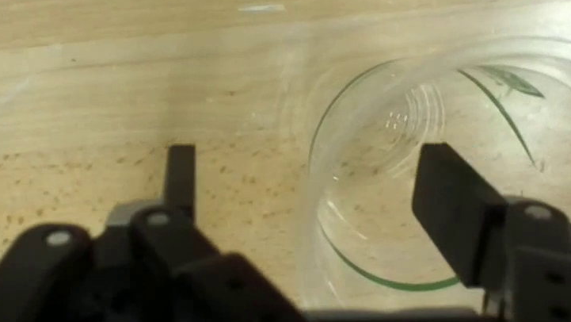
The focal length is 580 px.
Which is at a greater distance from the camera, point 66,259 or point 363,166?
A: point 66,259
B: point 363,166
B: point 363,166
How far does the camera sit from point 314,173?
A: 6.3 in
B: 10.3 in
B: 10.3 in
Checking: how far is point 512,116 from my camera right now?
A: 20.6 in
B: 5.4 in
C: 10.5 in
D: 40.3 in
C: 10.5 in
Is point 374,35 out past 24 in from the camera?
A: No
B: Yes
A: No
